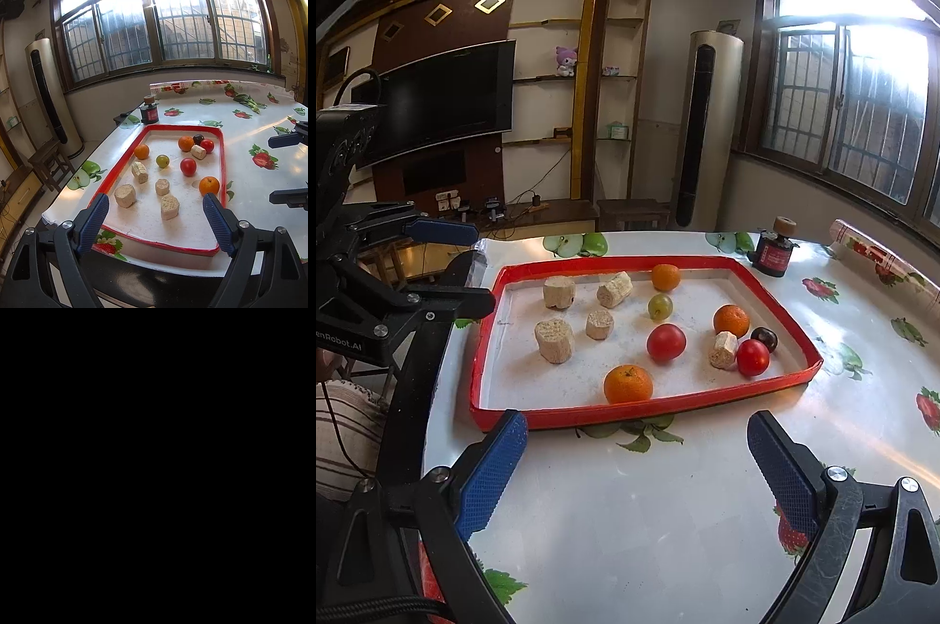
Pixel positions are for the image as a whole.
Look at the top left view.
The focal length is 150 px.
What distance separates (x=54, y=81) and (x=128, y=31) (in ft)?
3.608

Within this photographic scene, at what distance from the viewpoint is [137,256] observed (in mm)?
160

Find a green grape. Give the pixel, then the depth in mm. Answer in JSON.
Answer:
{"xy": [163, 161], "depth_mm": 294}

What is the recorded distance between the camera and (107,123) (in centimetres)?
186.9

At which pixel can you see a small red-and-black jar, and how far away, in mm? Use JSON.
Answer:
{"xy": [149, 113], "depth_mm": 472}

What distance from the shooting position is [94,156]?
1.140 feet

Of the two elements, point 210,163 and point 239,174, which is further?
point 210,163

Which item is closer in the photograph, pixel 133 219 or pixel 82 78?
pixel 133 219

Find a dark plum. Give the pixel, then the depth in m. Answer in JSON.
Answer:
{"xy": [198, 138], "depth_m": 0.335}

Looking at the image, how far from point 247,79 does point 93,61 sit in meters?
1.896

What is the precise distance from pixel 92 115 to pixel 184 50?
143.3cm

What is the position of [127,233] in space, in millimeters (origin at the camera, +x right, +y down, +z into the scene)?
(-40, 120, 194)

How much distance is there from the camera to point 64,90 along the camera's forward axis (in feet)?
5.513

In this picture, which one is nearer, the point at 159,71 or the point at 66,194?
the point at 66,194

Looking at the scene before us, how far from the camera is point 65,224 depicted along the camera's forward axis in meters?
0.068

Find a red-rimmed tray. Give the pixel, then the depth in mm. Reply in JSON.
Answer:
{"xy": [221, 166], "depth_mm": 257}

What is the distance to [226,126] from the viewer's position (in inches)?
15.85

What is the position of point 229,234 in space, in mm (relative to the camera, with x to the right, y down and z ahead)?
(42, 45, 65)

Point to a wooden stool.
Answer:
(49, 161)

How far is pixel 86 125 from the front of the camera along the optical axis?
6.424 ft

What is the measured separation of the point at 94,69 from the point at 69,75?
0.398 metres

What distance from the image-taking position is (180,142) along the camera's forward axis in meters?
0.323
